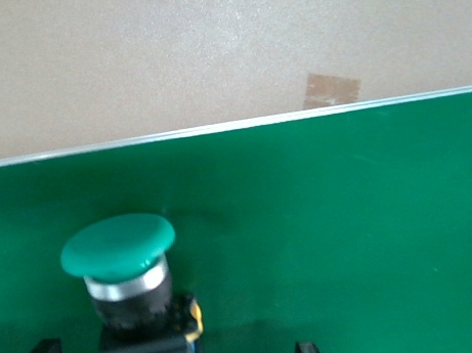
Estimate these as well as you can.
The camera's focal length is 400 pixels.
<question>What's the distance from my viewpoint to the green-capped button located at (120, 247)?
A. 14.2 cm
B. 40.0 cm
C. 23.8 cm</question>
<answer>A. 14.2 cm</answer>
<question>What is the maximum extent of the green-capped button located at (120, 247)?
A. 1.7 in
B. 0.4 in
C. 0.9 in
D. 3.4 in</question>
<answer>A. 1.7 in</answer>
